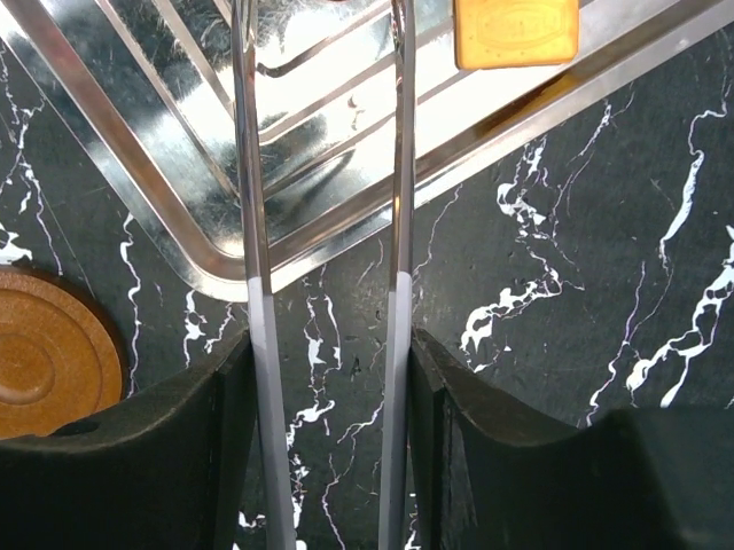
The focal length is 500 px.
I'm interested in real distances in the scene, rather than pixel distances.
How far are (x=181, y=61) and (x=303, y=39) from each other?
2.21 inches

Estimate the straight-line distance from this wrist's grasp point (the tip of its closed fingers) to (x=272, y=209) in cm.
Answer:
11.7

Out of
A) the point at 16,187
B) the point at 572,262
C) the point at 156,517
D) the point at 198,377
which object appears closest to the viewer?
the point at 156,517

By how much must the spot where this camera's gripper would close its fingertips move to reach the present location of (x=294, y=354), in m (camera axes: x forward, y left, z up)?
(0.123, 0.029, -0.025)

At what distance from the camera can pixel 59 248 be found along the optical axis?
24.3cm

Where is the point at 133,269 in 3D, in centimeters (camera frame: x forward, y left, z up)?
(25.0, 11.9, 0.3)

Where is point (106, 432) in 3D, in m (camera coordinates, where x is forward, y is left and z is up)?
(0.070, 0.038, -0.023)

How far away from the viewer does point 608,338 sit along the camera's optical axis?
0.29 metres

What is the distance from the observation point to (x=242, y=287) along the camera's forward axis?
247 mm

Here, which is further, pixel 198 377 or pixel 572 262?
pixel 572 262

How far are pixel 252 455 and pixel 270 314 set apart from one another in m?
0.19

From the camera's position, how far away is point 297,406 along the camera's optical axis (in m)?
0.28

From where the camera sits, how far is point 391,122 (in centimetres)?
24.2

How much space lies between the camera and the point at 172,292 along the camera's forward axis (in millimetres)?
255

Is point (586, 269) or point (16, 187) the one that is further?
point (586, 269)

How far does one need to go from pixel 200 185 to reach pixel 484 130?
0.14 m

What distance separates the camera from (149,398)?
0.09 meters

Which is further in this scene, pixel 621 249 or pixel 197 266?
pixel 621 249

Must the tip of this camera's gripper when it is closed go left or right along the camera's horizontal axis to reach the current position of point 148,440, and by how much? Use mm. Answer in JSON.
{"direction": "left", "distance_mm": 19}

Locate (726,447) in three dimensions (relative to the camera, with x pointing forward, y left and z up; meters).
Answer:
(0.033, -0.024, -0.011)

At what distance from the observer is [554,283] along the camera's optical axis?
0.904 ft

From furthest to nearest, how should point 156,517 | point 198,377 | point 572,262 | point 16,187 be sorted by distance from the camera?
point 572,262
point 16,187
point 198,377
point 156,517

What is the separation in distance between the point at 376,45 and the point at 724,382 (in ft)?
0.94

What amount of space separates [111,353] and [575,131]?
0.856 ft

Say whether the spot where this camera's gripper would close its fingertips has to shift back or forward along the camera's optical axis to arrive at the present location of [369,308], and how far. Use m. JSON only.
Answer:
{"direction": "forward", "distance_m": 0.120}

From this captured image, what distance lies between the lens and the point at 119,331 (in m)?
0.26

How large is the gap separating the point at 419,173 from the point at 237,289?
4.21 inches
